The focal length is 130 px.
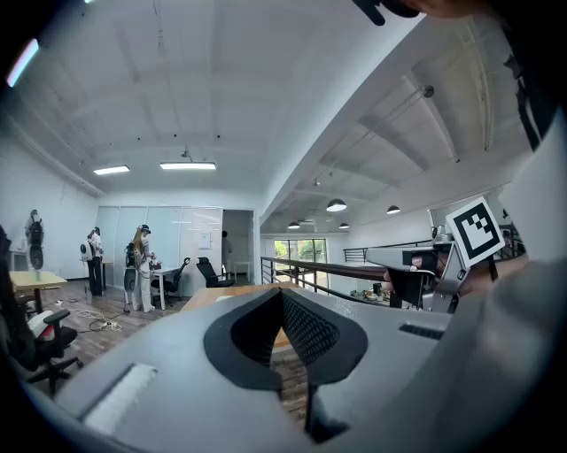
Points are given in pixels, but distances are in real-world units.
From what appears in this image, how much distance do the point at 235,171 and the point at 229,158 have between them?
0.46 metres

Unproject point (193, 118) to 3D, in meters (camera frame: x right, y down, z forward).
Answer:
(-1.770, -2.166, 1.992)

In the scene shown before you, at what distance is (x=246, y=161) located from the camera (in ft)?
11.69

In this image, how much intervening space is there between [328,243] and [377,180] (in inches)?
169.01

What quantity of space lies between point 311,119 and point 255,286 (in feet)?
6.41

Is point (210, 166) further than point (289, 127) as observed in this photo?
Yes

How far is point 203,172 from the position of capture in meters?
3.44

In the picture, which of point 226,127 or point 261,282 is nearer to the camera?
point 226,127

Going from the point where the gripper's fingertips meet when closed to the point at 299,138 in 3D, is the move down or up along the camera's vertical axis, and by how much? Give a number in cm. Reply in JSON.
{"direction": "up", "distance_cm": 114.9}

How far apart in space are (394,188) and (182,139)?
7.71 meters

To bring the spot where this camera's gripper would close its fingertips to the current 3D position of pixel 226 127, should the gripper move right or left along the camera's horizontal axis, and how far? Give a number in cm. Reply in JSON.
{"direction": "left", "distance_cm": 118.8}

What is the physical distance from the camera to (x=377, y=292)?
7.47 meters

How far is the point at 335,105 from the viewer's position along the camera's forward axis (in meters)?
0.85

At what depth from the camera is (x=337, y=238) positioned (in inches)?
300.43

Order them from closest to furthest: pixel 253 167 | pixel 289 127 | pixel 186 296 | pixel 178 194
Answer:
pixel 289 127 < pixel 186 296 < pixel 178 194 < pixel 253 167

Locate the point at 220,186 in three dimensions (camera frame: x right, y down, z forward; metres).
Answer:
(-1.738, -1.095, 3.573)

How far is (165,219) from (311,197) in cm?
529.8

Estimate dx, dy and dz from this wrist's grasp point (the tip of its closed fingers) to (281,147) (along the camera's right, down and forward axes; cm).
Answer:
(0.4, -149.3, 217.8)

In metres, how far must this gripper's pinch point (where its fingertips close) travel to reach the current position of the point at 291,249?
6.93

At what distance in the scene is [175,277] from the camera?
2.35 m

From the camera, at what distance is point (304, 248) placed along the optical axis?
709.7cm

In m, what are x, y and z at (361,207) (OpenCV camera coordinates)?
(4.270, -0.892, 6.444)

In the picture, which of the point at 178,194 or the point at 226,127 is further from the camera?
the point at 178,194

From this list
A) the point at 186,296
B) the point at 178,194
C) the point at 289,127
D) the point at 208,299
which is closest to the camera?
the point at 208,299

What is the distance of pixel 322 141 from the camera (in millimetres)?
1153

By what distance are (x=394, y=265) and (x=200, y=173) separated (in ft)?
14.38

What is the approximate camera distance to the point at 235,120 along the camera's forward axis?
228.6 centimetres
